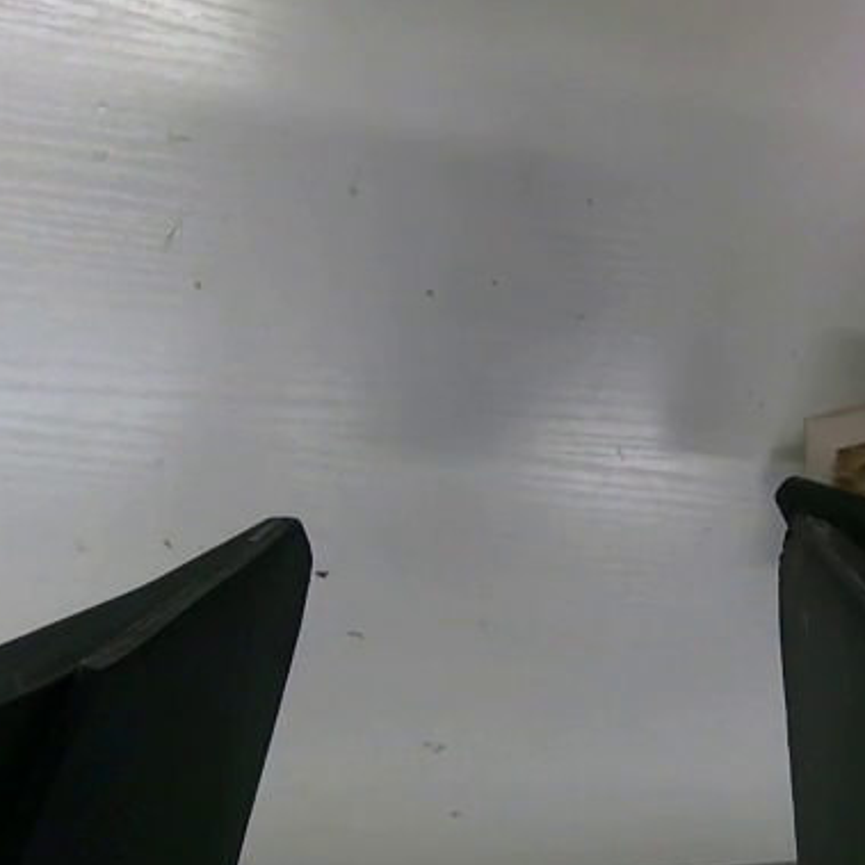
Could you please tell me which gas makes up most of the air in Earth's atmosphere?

Nitrogen makes up most of the air in Earth's atmosphere.

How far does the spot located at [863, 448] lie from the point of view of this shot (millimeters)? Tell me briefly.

315 millimeters from the camera.

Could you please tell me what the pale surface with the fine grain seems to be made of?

It seems to be made of white-painted wood or a wood-effect laminate.

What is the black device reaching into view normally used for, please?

Grasping and holding things

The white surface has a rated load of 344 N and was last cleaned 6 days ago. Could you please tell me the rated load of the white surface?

The rated load of the white surface is 344 N.

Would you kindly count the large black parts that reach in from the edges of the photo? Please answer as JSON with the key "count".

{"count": 2}

